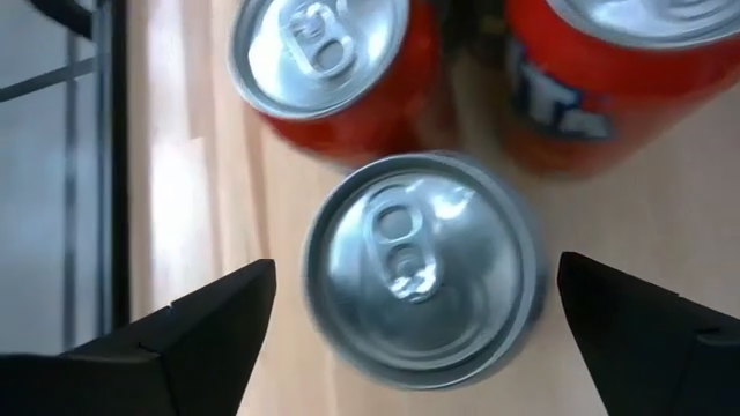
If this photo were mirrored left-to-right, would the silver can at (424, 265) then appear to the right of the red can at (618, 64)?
yes
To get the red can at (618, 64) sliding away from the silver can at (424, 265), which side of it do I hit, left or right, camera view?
left
